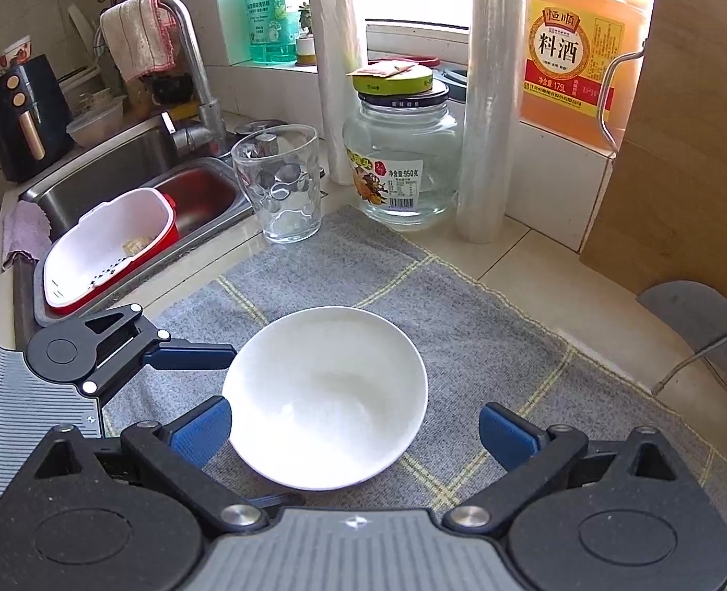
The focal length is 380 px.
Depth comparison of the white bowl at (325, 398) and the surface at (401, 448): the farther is the white bowl at (325, 398).
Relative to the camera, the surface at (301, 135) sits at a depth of 13.6 inches.
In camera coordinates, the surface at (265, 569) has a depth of 1.5 inches.
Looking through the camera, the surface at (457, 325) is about 11.2 inches away.
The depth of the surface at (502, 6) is 8.3 inches.
